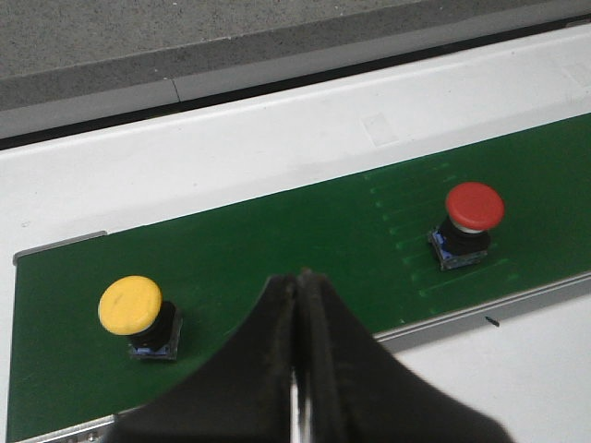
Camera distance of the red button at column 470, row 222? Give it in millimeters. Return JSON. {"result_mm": 317}
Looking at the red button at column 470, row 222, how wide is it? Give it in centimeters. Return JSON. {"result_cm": 3.9}
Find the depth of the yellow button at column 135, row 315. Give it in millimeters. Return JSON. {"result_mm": 287}
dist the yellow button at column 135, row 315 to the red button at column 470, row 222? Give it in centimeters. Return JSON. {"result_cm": 23.2}
